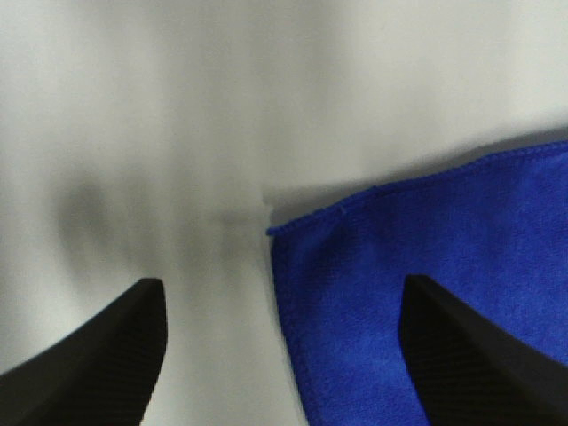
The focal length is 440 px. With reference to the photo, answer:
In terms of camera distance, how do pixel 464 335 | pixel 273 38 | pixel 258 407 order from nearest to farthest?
pixel 464 335 → pixel 273 38 → pixel 258 407

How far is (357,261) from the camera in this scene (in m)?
0.149

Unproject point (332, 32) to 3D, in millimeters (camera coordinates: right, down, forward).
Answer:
(15, -48, 130)

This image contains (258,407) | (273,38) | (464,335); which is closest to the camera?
(464,335)

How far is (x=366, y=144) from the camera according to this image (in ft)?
0.463

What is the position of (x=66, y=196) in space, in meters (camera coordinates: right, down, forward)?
(-0.064, 0.001, 0.131)

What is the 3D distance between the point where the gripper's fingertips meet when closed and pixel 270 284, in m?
0.029

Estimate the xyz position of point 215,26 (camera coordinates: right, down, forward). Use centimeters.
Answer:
(-1.9, -4.7, 12.4)

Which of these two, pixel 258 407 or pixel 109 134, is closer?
pixel 109 134

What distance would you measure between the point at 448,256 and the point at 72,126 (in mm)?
128

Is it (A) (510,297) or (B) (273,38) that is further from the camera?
(A) (510,297)

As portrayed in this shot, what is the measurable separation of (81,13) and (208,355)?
11.3 cm

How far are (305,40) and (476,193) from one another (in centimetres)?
7.6

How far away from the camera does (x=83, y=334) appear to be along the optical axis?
0.285ft

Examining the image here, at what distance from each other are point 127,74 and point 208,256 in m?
0.060

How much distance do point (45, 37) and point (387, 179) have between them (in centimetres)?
10.9

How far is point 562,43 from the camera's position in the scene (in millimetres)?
143

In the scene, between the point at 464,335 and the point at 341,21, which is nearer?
the point at 464,335

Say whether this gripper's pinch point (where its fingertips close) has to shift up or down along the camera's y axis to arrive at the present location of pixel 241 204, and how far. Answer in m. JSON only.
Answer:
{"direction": "up", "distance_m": 0.028}

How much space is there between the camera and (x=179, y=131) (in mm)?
131

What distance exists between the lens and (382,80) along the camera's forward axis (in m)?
0.136

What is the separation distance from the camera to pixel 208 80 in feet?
0.420

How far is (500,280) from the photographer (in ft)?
0.525

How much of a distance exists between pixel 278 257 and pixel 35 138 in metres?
0.080

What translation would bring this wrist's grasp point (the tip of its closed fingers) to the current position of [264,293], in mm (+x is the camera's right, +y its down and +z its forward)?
(-6, 2, 29)

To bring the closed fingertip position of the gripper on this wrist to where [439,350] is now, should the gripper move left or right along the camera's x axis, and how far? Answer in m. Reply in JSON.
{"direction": "right", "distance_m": 0.035}

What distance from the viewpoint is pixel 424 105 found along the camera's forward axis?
14.1cm
